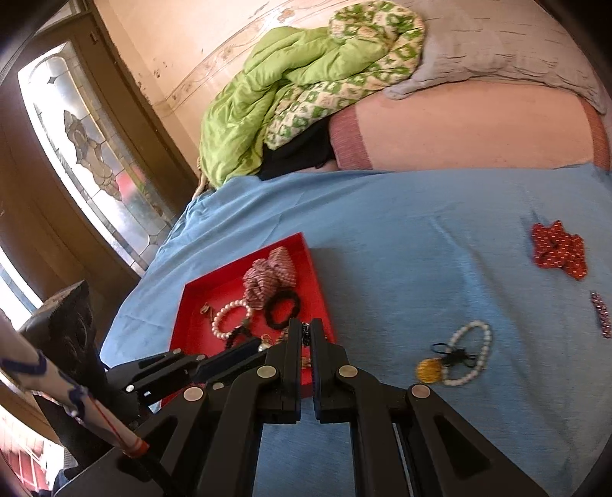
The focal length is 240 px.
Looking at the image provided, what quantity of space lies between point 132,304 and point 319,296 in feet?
1.712

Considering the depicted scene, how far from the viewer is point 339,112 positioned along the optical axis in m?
0.488

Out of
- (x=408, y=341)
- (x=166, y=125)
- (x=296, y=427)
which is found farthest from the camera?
(x=166, y=125)

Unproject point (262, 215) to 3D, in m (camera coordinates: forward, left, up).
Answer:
(0.533, 0.093, 0.114)

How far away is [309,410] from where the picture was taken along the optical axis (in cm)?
20.0

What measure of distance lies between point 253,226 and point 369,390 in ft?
1.521

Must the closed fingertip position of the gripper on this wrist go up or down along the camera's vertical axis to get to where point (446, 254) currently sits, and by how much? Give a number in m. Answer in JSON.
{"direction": "up", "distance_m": 0.049}

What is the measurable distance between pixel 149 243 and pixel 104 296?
339 mm

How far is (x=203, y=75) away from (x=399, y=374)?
1.203 metres

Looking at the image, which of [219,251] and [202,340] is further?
[219,251]

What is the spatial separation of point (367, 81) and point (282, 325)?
1.722 feet

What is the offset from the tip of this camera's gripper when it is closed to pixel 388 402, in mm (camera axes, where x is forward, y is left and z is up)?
(-64, -28, -11)

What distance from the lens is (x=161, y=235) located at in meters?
1.005

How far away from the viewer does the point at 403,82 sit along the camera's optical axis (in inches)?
14.21

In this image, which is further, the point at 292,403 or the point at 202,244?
the point at 202,244

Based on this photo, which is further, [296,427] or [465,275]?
[465,275]

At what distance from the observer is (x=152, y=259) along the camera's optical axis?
3.186 feet

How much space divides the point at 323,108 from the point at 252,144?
27.1 cm

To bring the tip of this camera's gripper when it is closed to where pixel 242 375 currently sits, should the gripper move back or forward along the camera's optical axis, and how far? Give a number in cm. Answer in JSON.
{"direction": "back", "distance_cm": 5.4}

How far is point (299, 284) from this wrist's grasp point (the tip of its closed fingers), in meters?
0.203

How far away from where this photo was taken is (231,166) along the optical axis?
645 millimetres

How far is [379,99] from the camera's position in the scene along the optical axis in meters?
0.417

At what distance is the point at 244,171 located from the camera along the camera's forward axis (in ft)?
2.172

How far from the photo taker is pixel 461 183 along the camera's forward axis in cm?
34.4

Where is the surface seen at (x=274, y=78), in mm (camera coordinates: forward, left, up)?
(479, 75, 496)

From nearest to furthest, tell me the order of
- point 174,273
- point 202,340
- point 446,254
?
point 446,254 → point 202,340 → point 174,273

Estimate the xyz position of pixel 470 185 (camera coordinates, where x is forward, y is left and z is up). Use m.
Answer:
(0.328, -0.306, 0.142)
